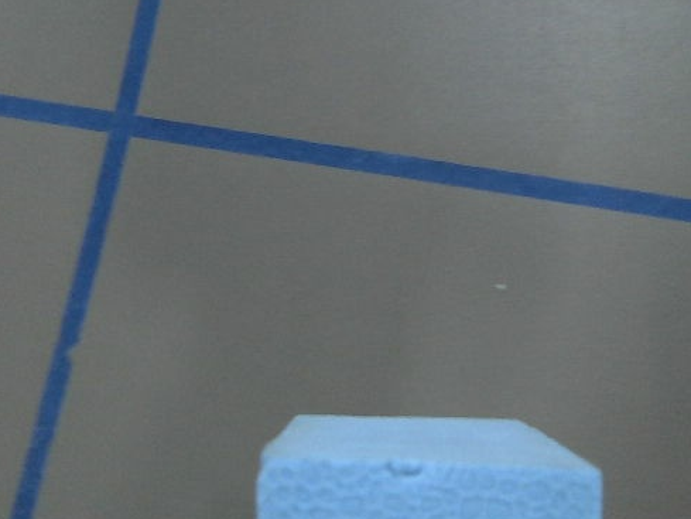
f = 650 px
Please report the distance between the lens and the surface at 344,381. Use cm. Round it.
28

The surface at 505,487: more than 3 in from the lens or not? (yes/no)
yes

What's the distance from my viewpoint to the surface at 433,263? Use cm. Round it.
29

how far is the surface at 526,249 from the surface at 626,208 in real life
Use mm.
47

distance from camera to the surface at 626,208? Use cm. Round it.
28

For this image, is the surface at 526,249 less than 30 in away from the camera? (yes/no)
yes

